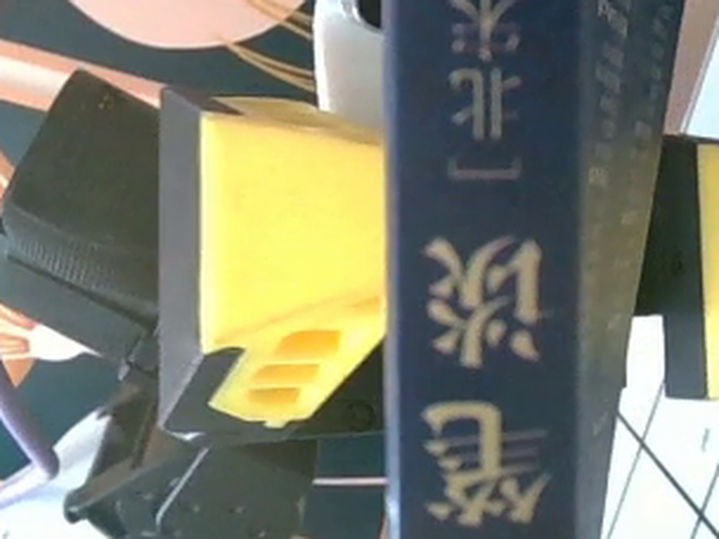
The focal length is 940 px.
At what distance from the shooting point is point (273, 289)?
0.417ft

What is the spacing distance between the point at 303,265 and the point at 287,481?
0.174 m

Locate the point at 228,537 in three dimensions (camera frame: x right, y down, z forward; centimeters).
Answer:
(-4.1, 8.6, 30.1)

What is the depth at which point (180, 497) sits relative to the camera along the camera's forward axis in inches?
11.55

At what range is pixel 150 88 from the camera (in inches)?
28.33

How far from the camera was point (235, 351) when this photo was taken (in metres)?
0.132

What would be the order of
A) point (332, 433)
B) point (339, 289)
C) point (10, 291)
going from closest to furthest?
point (339, 289) < point (332, 433) < point (10, 291)

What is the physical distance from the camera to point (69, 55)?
71.8 cm

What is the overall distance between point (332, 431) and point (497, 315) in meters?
0.148

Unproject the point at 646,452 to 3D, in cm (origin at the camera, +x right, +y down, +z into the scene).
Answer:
(18.9, 12.0, 59.4)

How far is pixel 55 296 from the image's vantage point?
0.893 ft

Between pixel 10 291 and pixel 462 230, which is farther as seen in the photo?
pixel 10 291

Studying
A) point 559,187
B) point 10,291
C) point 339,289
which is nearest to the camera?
point 559,187

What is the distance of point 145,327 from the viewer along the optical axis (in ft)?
0.909

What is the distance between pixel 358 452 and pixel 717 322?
2.036 ft

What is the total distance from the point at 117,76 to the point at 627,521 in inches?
19.12

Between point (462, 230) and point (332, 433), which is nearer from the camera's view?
point (462, 230)

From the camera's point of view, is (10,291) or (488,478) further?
(10,291)

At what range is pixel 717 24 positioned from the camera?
64.5 centimetres

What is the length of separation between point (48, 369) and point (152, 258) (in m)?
0.537

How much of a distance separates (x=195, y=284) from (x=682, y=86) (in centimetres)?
61.9

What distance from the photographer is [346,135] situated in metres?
0.131

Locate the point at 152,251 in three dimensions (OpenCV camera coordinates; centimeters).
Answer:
(-5.5, -0.5, 25.7)
